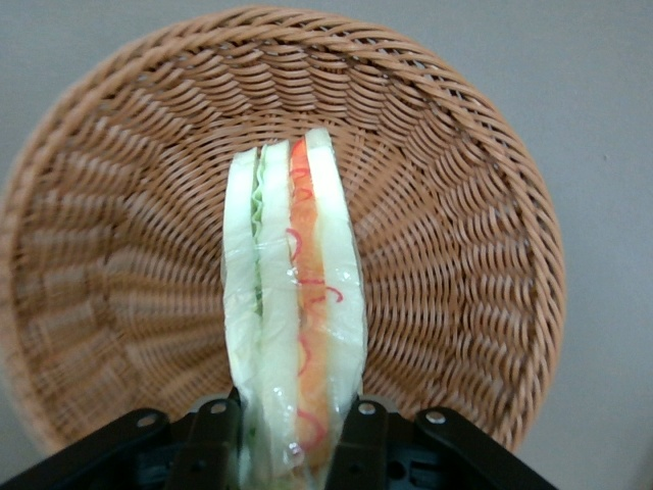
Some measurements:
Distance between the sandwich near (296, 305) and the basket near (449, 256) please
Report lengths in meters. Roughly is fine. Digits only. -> 0.13
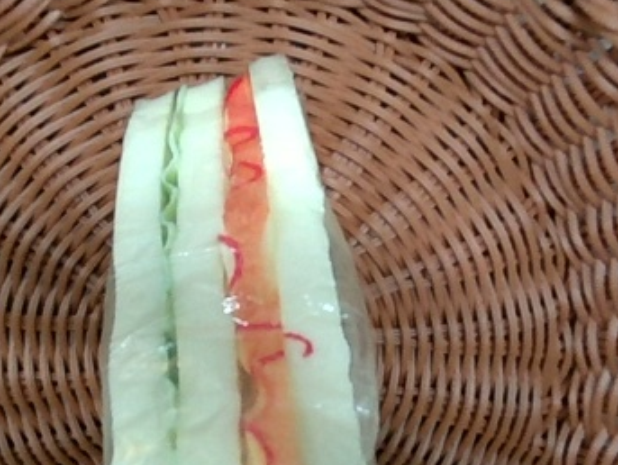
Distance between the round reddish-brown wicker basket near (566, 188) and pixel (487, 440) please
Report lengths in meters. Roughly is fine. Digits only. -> 0.08
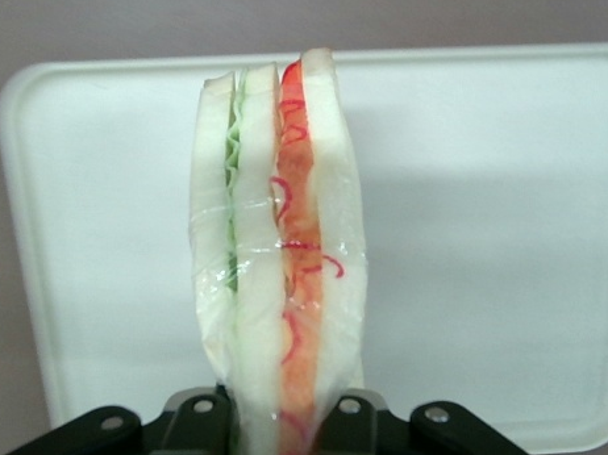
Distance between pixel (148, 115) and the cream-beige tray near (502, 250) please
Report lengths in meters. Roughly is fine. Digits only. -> 0.23
